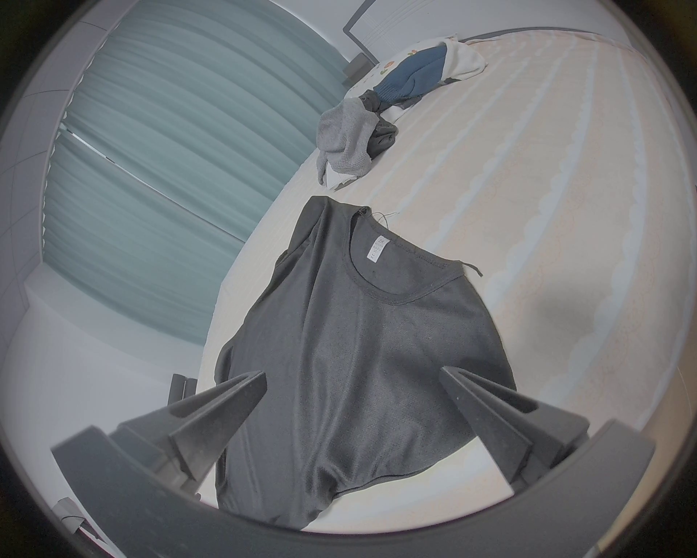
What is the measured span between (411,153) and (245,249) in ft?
3.651

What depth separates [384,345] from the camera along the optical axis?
15.8cm

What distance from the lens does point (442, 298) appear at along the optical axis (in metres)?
0.139

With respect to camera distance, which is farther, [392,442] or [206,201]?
[206,201]

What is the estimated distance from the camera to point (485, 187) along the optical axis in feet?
0.487

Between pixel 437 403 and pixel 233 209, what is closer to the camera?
pixel 437 403

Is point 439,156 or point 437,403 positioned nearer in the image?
point 437,403

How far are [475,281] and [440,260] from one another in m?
0.038

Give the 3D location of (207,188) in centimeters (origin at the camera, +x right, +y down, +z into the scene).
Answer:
(-108.1, -70.1, 114.9)

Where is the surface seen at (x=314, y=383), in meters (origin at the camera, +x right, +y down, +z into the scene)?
(-0.037, 0.113, 0.189)

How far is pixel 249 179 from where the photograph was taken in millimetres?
1238

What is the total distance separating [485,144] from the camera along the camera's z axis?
6.43 inches

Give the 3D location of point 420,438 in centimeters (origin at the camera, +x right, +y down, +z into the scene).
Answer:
(4.9, 10.7, 9.8)

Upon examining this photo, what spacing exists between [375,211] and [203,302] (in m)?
2.132

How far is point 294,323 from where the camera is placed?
275 millimetres

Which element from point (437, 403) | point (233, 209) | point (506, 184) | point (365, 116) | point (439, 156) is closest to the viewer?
point (437, 403)

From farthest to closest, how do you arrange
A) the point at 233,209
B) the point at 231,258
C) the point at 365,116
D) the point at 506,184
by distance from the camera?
the point at 231,258 > the point at 233,209 > the point at 365,116 > the point at 506,184

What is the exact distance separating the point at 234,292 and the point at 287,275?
53.6cm

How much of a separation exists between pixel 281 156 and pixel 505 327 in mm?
1602

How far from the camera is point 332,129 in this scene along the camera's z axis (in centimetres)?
33.0

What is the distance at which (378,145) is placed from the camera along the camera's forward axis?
1.049ft

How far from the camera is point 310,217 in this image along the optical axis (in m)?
0.352

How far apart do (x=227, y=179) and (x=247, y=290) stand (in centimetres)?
115.2
